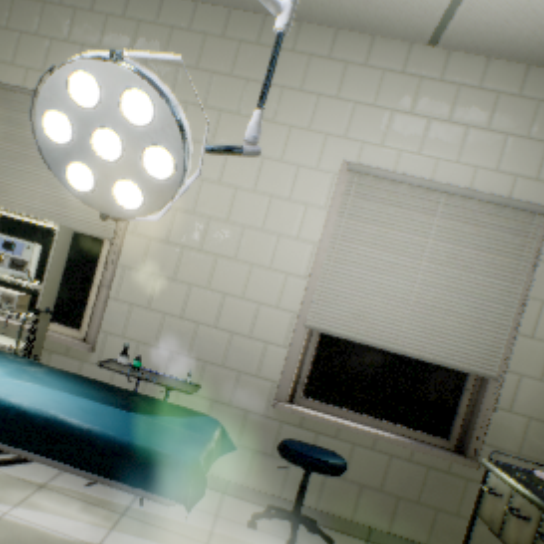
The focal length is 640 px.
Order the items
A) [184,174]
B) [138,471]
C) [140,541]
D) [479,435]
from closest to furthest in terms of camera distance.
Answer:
1. [138,471]
2. [184,174]
3. [140,541]
4. [479,435]

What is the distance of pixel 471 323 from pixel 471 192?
85 cm

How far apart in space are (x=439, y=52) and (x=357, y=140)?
761 millimetres

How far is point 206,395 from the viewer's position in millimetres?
4460

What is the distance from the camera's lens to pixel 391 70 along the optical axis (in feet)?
15.1

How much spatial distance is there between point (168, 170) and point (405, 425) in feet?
9.82

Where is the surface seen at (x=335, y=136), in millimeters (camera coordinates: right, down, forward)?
(386, -908, 4572)

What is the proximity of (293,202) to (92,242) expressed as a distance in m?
1.51

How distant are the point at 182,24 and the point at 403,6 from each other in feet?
4.95

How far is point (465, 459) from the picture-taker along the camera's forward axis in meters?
4.34

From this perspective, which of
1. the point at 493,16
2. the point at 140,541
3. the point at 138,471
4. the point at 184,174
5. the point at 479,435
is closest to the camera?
the point at 138,471

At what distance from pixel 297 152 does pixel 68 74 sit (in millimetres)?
2562

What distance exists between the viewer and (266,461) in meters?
4.43

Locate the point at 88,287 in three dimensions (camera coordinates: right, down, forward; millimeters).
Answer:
(-1400, 126, 4637)

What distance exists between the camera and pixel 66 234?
417 centimetres

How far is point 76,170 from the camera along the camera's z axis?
2.37m

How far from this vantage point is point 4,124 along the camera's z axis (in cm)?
455

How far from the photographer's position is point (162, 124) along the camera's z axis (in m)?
2.16

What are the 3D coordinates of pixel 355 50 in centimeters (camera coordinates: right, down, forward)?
(51, -148, 461)

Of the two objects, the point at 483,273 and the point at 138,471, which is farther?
the point at 483,273

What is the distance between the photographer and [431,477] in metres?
4.42

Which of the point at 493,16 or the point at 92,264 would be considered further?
the point at 92,264

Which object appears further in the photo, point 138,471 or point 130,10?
point 130,10
